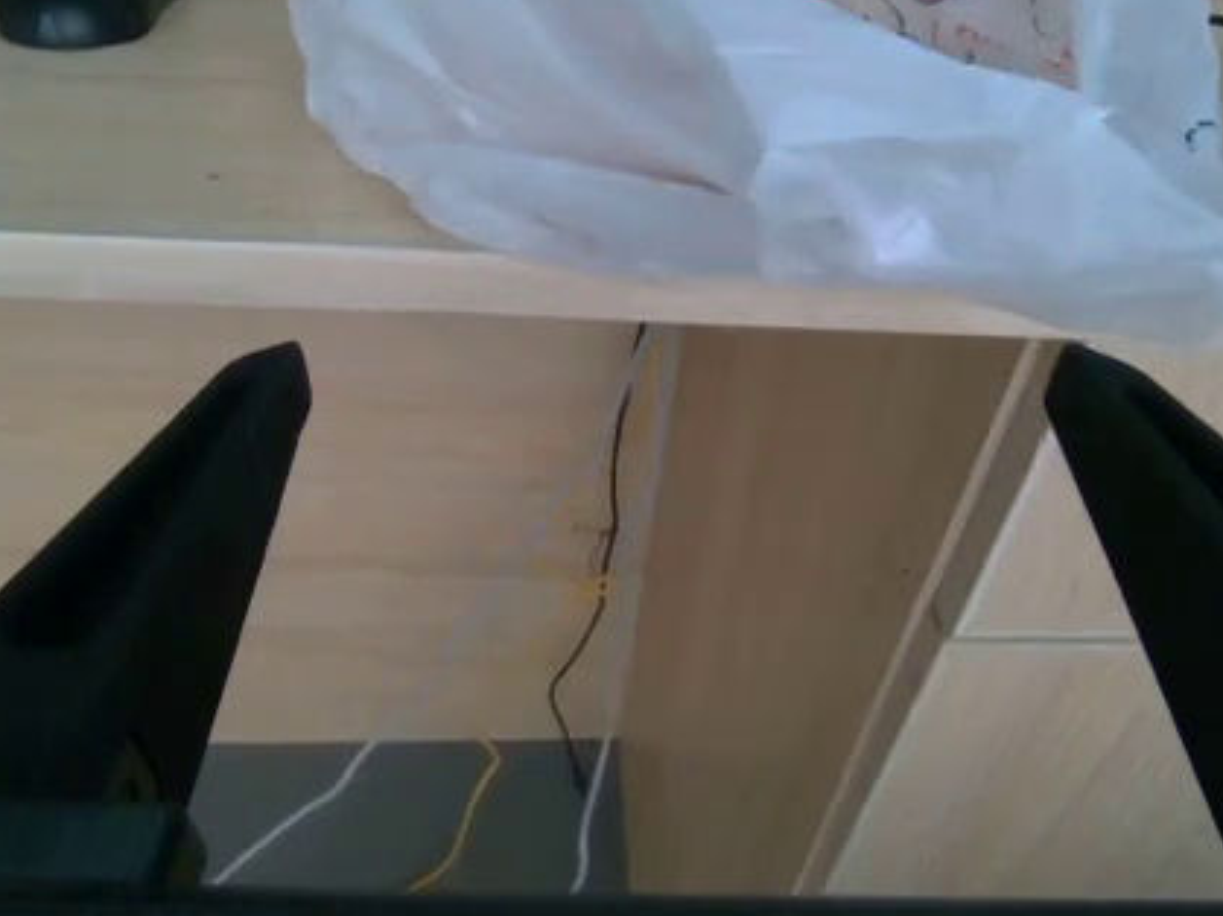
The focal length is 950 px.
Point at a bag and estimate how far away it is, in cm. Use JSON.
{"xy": [853, 161], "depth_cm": 15.2}
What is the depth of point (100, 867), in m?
0.062
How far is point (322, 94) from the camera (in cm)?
29.1
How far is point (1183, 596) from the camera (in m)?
0.099
